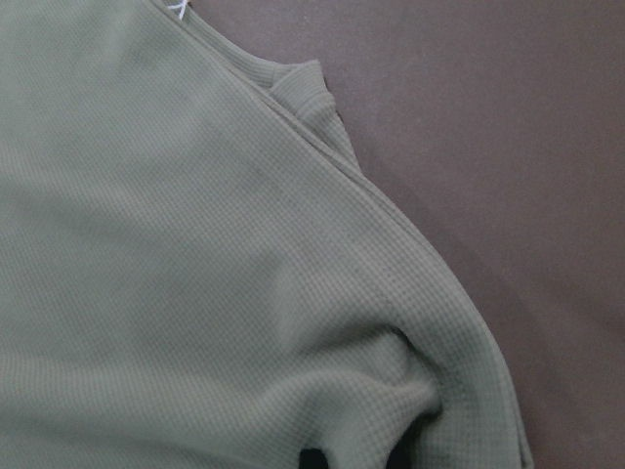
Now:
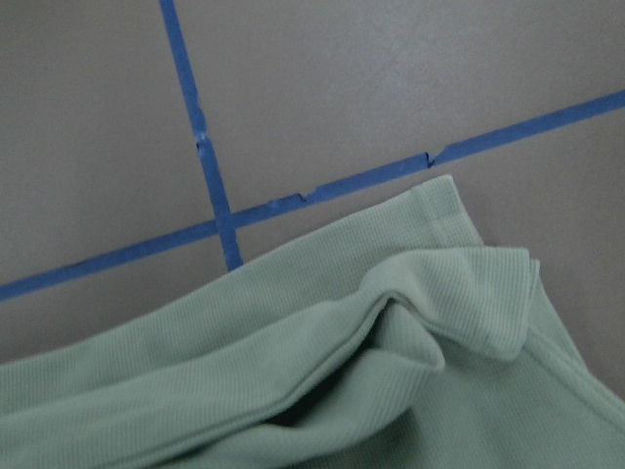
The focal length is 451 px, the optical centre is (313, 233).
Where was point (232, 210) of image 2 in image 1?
out of view
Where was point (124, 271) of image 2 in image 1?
out of view
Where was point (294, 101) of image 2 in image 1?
out of view
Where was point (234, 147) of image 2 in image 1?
out of view
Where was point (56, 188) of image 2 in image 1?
out of view
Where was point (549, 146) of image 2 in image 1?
out of view
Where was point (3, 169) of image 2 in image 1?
out of view
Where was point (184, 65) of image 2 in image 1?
out of view
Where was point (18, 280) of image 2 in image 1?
out of view
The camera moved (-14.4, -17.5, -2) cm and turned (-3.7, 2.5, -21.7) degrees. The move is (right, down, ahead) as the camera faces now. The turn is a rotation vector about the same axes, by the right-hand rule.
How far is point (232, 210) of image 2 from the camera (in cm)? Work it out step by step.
Match in image 1: out of view, so can't triangulate
Depth ≈ 26.7 cm
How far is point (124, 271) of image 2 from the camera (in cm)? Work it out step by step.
Match in image 1: out of view, so can't triangulate
Depth ≈ 26.5 cm
